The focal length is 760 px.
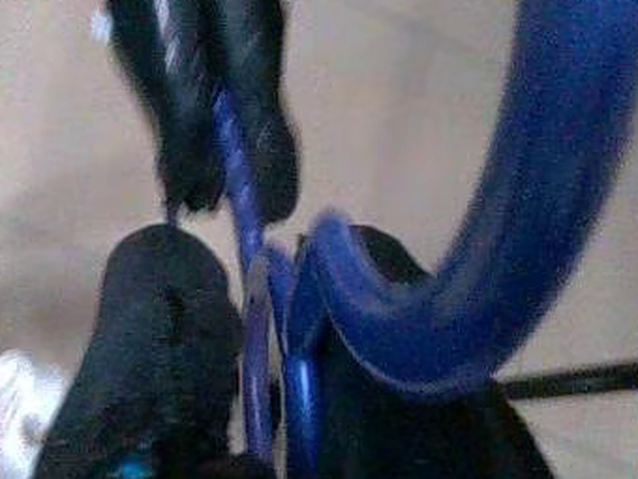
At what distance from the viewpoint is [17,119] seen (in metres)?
0.865

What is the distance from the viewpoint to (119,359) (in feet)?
0.249

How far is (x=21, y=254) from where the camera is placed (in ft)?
2.722

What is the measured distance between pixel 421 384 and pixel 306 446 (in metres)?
0.020

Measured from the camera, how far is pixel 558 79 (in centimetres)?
7.5

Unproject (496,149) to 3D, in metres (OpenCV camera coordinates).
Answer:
(0.017, -0.009, 0.076)

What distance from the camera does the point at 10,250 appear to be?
2.707ft

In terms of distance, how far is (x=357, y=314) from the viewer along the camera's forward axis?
5.9cm

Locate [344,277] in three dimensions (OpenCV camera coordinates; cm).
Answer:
(0.2, 0.3, 6.2)

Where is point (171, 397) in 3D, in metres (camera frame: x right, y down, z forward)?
(-0.014, 0.015, 0.073)

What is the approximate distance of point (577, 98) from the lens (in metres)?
0.075

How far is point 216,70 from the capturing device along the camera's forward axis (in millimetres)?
158

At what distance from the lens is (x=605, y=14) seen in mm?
74

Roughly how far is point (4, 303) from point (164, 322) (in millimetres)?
804
